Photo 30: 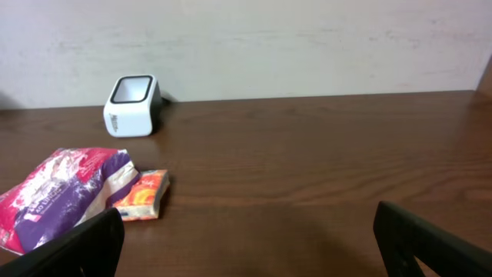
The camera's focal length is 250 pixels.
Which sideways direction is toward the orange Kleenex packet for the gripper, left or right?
left
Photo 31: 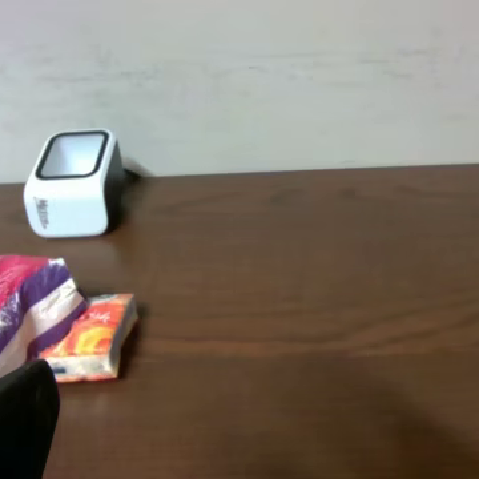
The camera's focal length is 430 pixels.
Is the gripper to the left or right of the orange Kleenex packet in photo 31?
right
